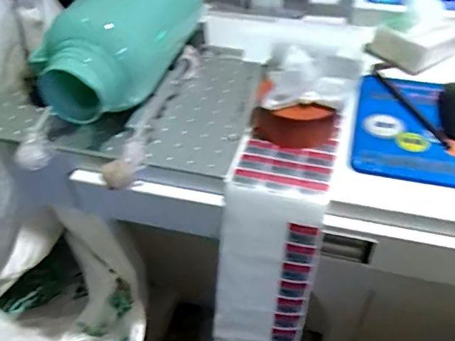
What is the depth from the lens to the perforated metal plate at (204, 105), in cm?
61.7
